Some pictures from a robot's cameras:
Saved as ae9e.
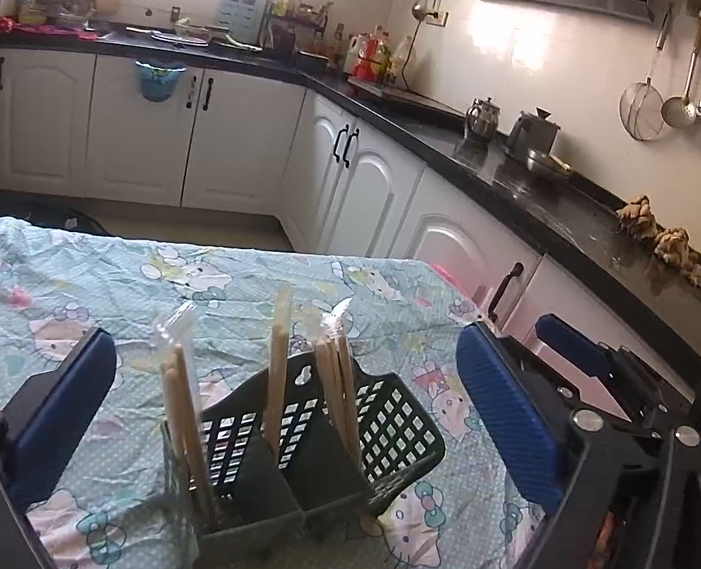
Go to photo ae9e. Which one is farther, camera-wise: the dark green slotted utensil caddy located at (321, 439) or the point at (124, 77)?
The point at (124, 77)
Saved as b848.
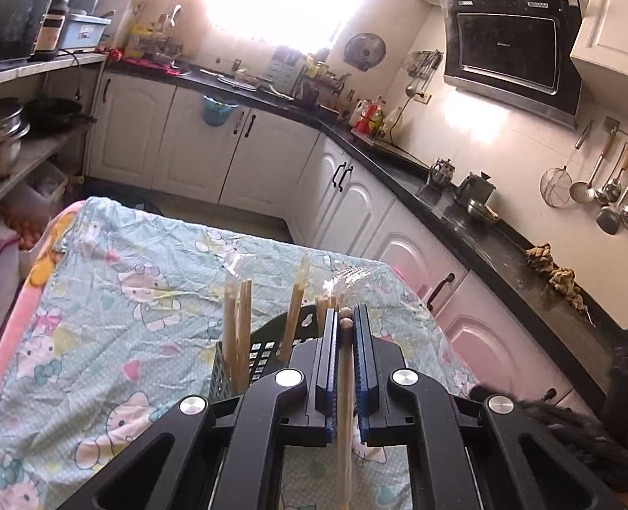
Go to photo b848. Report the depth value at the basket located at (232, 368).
9.7 inches
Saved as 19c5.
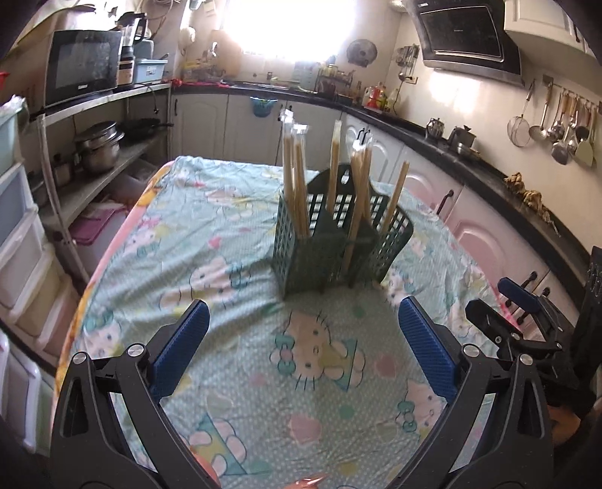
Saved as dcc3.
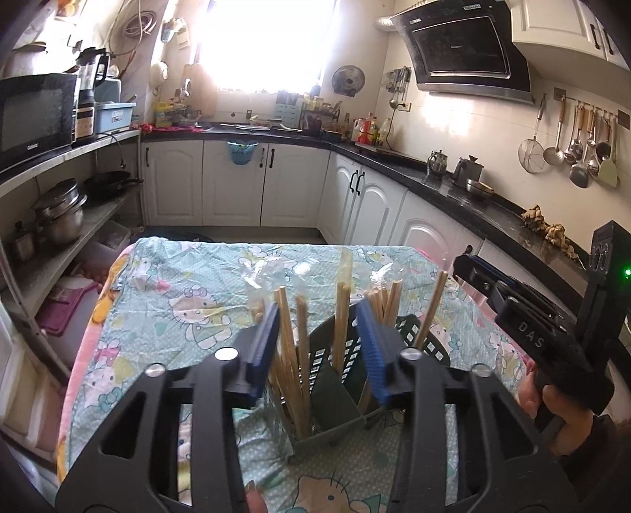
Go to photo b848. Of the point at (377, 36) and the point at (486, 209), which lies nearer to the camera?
The point at (486, 209)
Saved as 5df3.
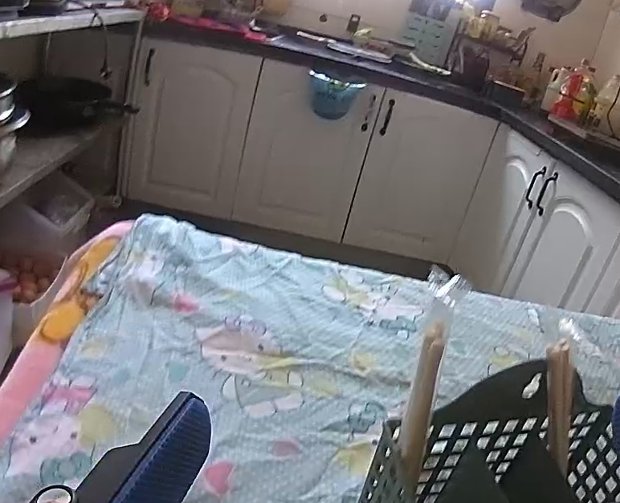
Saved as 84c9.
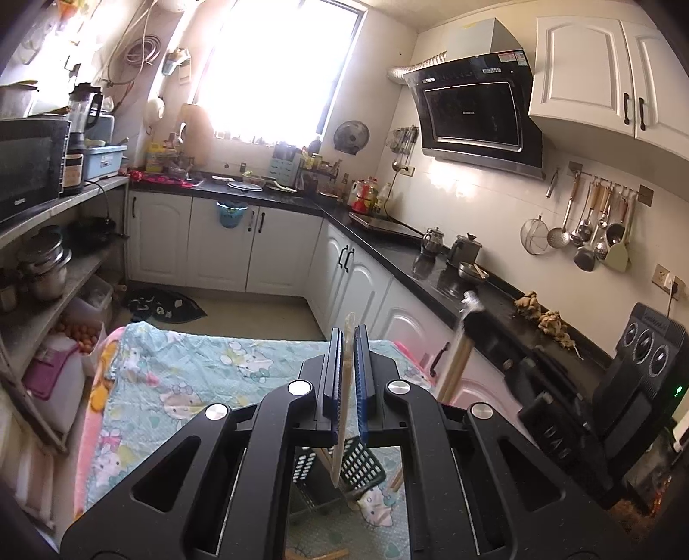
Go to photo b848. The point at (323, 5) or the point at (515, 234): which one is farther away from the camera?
The point at (323, 5)
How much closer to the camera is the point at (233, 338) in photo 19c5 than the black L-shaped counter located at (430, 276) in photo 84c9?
28.0 inches
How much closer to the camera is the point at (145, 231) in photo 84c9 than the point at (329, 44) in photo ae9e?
23.5 inches
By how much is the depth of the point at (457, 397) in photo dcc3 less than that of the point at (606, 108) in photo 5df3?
61.6 inches
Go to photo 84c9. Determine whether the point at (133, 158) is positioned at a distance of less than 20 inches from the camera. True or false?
False
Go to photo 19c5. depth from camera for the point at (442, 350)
2.6 inches
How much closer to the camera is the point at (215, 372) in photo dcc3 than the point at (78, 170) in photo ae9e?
49.6 inches
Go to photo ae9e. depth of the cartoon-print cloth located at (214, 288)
20.2 inches
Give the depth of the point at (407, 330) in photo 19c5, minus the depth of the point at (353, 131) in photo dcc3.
-66.6 inches
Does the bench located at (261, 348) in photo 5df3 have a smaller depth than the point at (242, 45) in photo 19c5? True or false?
True
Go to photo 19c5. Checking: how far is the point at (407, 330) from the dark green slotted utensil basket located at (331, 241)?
6.6 inches
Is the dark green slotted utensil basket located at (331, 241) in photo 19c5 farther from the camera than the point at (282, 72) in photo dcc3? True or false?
False
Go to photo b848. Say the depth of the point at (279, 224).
73.7 inches
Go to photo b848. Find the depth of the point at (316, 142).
64.3 inches
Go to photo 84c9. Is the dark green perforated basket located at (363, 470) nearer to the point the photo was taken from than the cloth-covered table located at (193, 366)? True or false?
True
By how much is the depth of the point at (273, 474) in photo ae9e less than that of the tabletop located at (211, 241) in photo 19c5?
4.7 inches
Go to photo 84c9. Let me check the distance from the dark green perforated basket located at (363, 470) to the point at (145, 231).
64.0 inches
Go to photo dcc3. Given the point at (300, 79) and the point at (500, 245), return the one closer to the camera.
The point at (500, 245)
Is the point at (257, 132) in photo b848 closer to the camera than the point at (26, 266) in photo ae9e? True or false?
False
